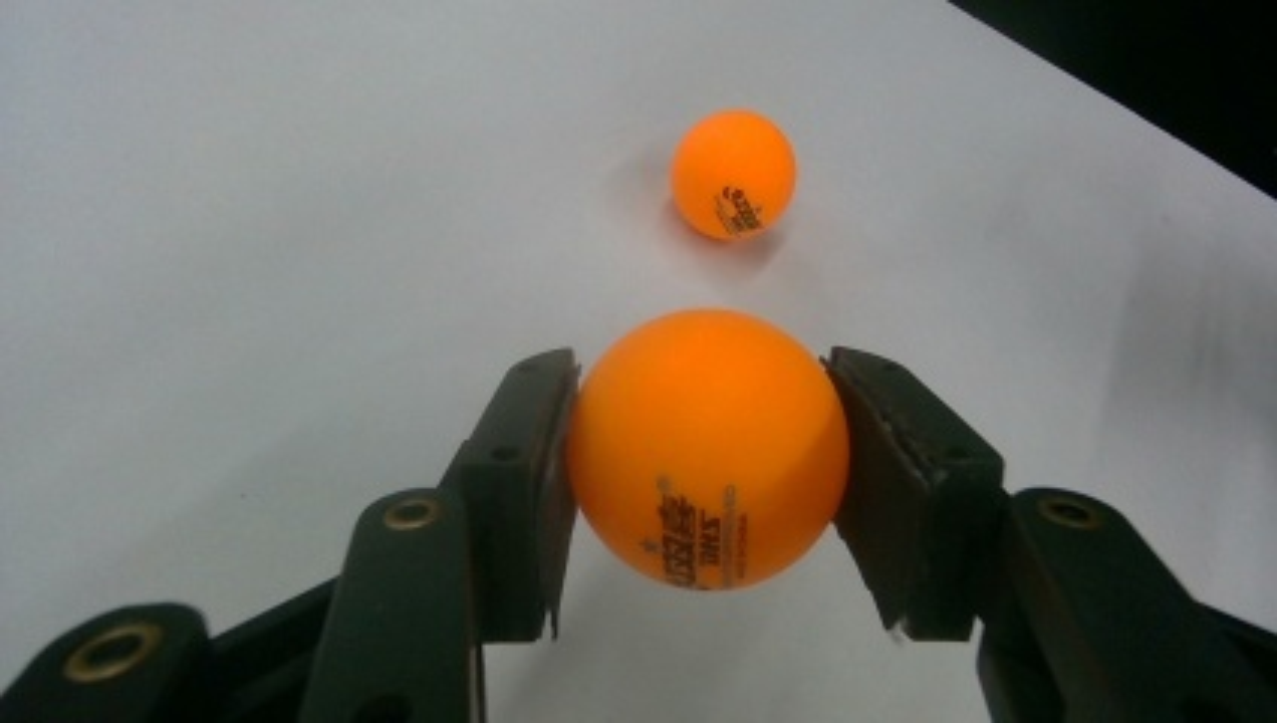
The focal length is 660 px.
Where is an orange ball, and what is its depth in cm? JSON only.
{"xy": [706, 432], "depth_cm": 6.8}
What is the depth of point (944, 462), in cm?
6.6
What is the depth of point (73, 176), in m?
0.172
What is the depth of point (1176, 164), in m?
0.337
